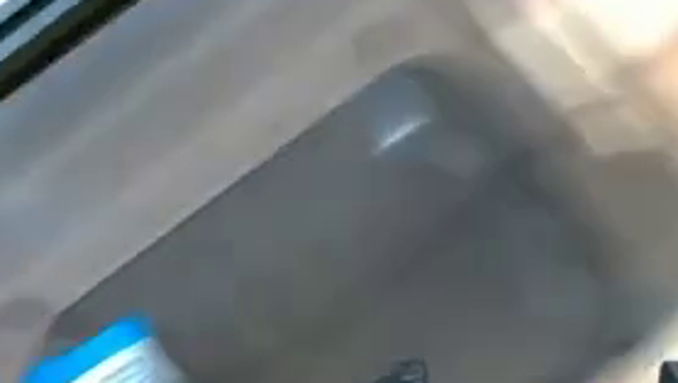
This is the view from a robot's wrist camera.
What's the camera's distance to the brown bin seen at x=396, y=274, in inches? About 9.8 inches.
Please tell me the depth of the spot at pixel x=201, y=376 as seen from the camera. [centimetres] About 25.8 centimetres.
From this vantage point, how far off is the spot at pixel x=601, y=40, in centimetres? About 25.5 centimetres.
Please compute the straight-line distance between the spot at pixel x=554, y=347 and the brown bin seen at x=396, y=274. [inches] About 2.2 inches.
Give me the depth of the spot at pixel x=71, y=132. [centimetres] About 29.8 centimetres.
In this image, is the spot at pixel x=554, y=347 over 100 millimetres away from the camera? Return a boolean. True
